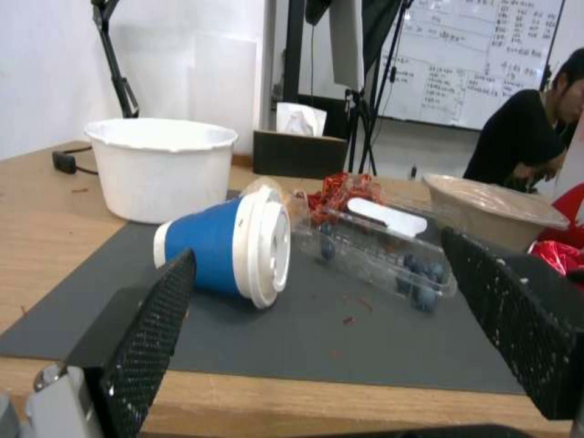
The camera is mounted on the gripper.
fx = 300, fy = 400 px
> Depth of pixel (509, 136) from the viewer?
about 160.2 cm
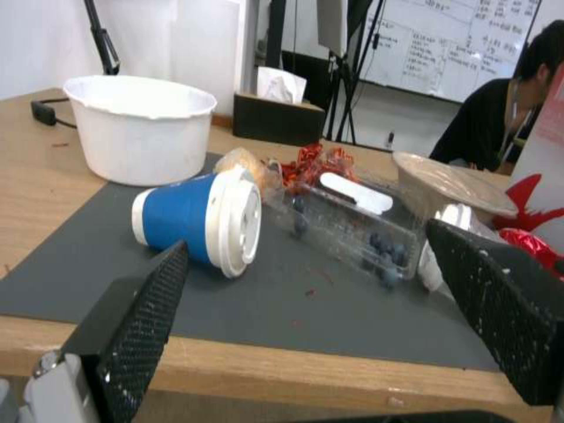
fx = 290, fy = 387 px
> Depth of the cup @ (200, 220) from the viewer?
about 26.4 cm
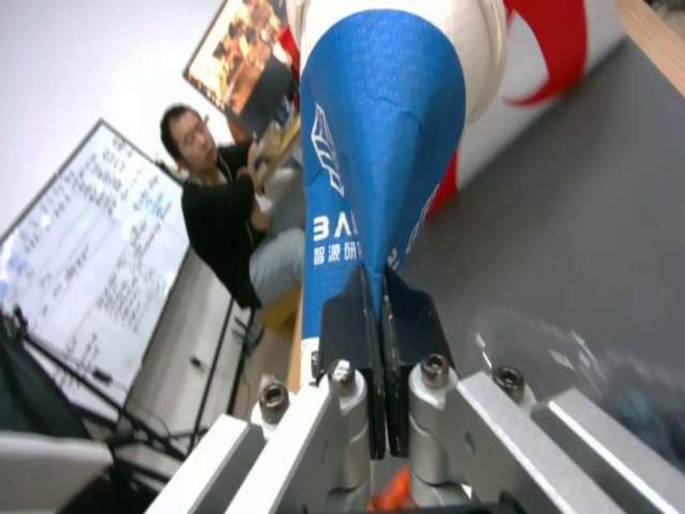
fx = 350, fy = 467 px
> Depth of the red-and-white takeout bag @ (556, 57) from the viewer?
about 39.4 cm
